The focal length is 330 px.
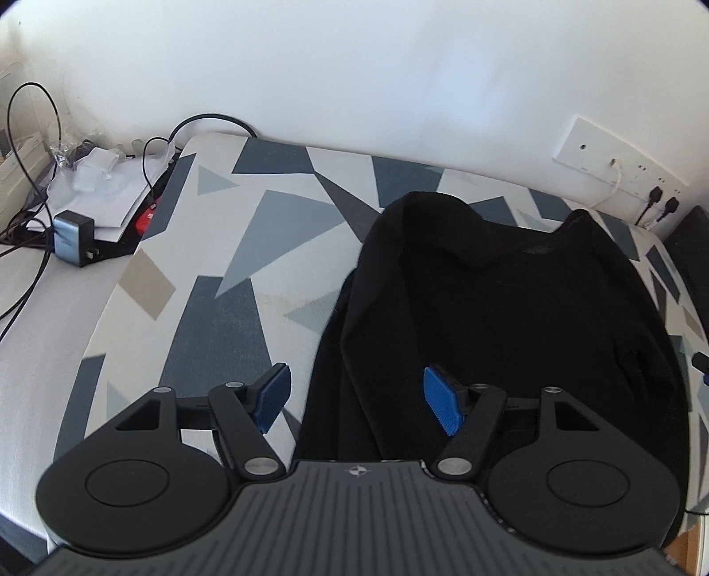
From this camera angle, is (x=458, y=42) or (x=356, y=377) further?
(x=458, y=42)

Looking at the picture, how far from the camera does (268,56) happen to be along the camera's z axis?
31.9cm

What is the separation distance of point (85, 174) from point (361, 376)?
1.368 feet

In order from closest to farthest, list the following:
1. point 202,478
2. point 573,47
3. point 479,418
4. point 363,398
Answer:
point 202,478
point 479,418
point 363,398
point 573,47

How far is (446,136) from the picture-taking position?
435 mm

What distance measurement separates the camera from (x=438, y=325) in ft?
0.932

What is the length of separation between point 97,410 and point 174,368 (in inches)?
3.17

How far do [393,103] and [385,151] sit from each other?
76 mm

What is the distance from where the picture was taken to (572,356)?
11.29 inches

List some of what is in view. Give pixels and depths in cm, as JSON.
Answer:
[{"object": "black shirt", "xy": [509, 310], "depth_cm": 30.6}, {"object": "desk", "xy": [231, 247], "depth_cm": 31.1}]

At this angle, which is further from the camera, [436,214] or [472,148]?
[472,148]

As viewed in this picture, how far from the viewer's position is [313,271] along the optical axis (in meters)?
0.309

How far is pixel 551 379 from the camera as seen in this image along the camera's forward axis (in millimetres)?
269

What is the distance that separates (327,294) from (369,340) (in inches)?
2.69

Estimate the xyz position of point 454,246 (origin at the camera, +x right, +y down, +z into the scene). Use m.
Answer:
(0.098, -0.045, 0.319)

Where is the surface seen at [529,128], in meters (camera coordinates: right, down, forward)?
(0.270, -0.254, 0.418)

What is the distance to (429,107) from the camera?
0.399 m

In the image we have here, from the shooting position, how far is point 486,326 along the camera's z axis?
0.960 ft
